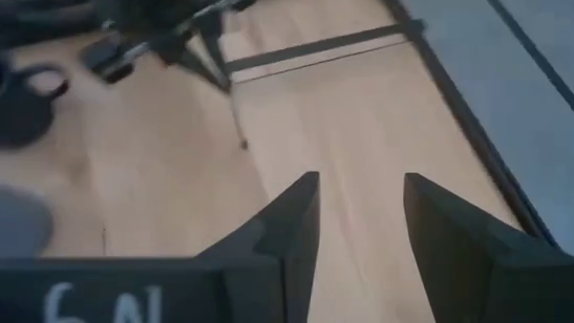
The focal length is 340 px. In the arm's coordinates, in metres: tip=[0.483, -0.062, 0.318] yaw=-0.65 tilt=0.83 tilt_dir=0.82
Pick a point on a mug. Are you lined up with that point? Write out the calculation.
Mug: pixel (26, 103)
Where the gripper would land, going straight down: (313, 275)
Offset right in the image ≈ -0.330 m
Offset up in the image ≈ 0.168 m
Image right, in the arm's axes = (cos(yaw), sin(yaw)) = (cos(-0.65), sin(-0.65)) = (0.796, -0.605)
Image up, in the arm's axes = (-sin(yaw), cos(yaw)) = (0.605, 0.796)
Move = offset right * image right + offset up * image up = -0.330 * (0.796, -0.605) + 0.168 * (0.605, 0.796) = (-0.161, 0.333) m
Target = tip + move = (0.483, -0.062) + (-0.161, 0.333) = (0.322, 0.271) m
Length of the move = sqrt((-0.161)^2 + 0.333^2) = 0.370 m
Lined up (within 0.02 m)? 0.370 >= 0.02, so no
